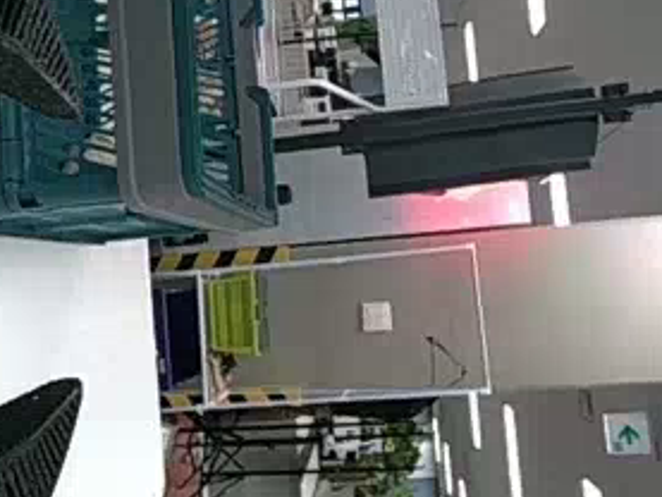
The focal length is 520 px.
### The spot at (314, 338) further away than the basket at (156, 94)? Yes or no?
Yes.

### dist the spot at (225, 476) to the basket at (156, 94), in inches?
Around 120 in.

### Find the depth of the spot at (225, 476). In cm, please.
That's 299 cm.

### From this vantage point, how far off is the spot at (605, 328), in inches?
Approximately 89 in.

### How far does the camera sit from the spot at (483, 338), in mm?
Estimated at 2215 mm.

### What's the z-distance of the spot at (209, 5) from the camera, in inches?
That's 26 in.

